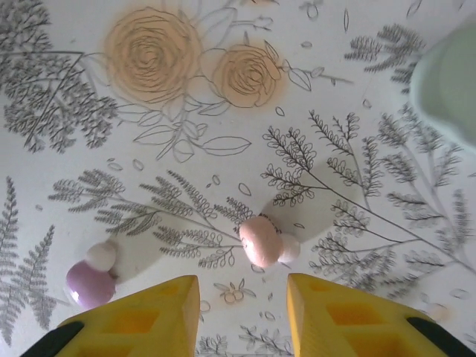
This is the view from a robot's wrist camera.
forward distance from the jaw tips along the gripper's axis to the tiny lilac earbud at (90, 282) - 0.02 m
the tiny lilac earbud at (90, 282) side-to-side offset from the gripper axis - left: 0.06 m
